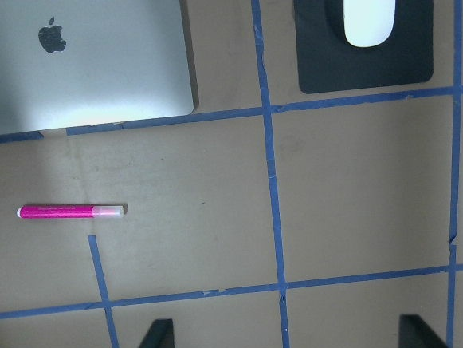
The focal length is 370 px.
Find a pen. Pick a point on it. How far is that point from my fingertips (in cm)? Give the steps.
Where the fingertips would meet: pixel (284, 327), depth ≈ 16.0 cm
Pen: pixel (29, 211), depth ≈ 47.1 cm
Ahead = object depth - fingertip depth = 47.1 - 16.0 = 31.1 cm
Right of the fingertips ≈ -30.7 cm
Down from the fingertips ≈ -3.1 cm
Distance = sqrt(ahead^2 + right^2 + down^2) = sqrt(31.1^2 + (-30.7)^2 + (-3.1)^2) = 43.8 cm
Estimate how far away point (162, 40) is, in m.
0.427
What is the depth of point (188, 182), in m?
0.476
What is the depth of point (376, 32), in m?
0.423
